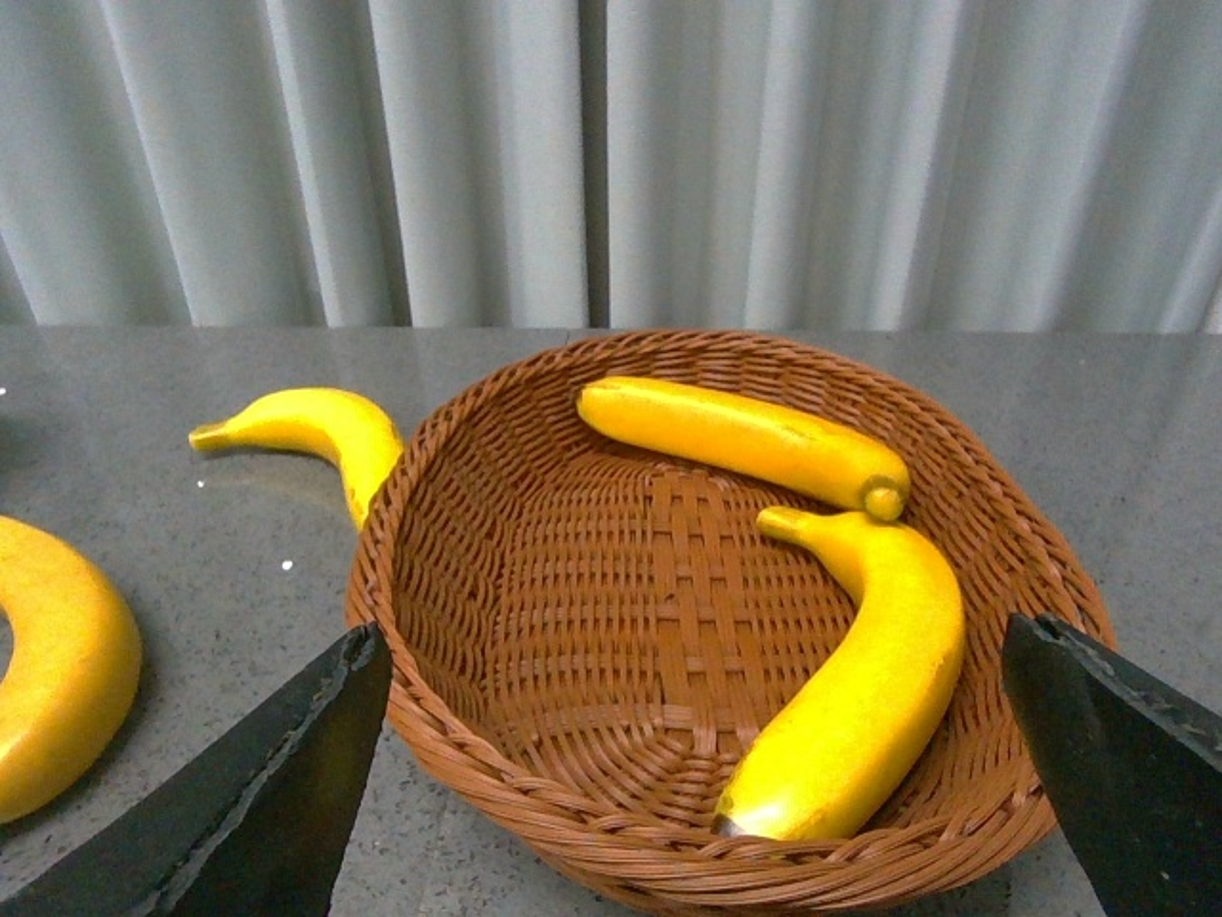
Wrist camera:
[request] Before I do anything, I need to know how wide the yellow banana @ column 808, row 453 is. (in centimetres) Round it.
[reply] Just about 4 centimetres.
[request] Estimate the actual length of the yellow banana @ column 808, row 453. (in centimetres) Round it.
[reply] I'd guess 17 centimetres.
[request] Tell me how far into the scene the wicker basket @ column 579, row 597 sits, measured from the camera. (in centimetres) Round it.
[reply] Somewhere near 32 centimetres.
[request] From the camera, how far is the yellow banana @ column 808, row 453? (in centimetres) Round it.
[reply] Close to 36 centimetres.
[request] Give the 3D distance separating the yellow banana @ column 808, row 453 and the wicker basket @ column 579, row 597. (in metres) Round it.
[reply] I get 0.13 metres.
